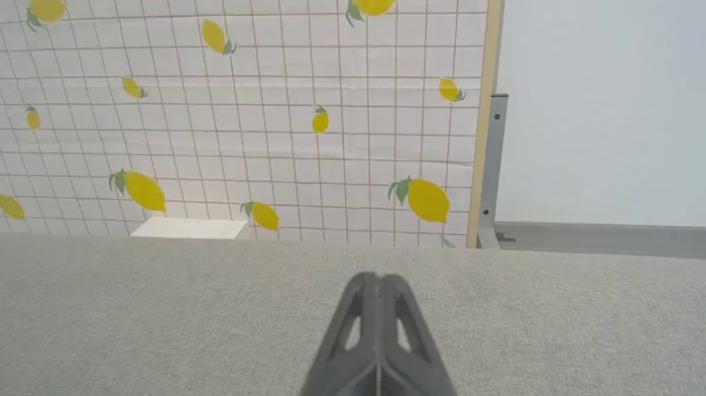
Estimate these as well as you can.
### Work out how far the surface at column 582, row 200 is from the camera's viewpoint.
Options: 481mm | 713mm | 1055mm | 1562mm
1055mm

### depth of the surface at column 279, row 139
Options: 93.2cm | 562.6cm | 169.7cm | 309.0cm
93.2cm

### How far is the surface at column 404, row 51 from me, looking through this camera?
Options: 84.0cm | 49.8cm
84.0cm

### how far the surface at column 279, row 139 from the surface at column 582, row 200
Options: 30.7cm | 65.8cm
65.8cm

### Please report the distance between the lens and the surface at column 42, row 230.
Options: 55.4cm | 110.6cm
110.6cm

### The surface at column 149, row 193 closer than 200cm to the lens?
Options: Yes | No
Yes

